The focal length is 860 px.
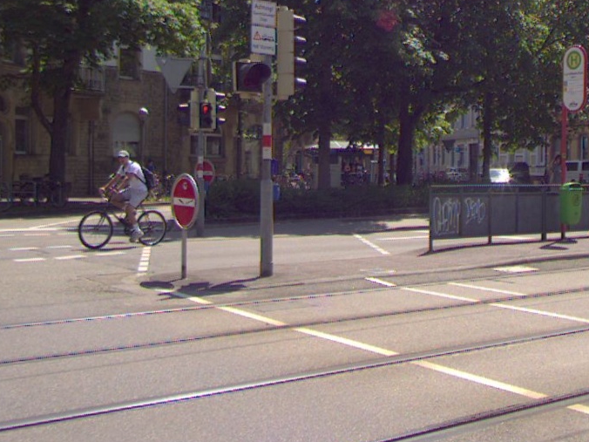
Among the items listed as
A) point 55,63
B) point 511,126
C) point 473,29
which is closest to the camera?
point 473,29

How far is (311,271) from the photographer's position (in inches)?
423

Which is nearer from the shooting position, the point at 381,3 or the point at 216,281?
the point at 216,281

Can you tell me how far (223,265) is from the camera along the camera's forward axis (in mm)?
11632

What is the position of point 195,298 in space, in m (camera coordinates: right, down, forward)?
(-1.02, 0.77, 9.14)

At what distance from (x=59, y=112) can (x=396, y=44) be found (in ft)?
47.1

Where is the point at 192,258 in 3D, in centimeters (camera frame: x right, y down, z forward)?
(-150, 53, 1308)

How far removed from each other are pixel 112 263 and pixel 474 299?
549cm

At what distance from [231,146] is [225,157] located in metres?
0.68

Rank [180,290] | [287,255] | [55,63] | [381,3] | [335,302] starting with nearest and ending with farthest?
1. [335,302]
2. [180,290]
3. [287,255]
4. [381,3]
5. [55,63]

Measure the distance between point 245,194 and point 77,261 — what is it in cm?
957

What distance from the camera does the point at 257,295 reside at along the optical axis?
9.32 m

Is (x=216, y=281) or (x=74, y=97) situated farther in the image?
(x=74, y=97)

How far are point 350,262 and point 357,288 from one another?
5.73 feet

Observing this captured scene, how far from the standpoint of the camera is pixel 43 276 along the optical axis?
11007 millimetres

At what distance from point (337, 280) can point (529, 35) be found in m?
17.9

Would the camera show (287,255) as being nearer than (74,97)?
Yes

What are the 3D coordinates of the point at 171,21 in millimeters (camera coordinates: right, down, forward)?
(-4185, -6584, 29337)

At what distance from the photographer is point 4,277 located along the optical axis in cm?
1072

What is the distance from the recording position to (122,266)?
40.2ft

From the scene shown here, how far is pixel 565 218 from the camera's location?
16099 mm

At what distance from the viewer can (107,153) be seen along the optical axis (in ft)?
129

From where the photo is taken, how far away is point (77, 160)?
125 ft
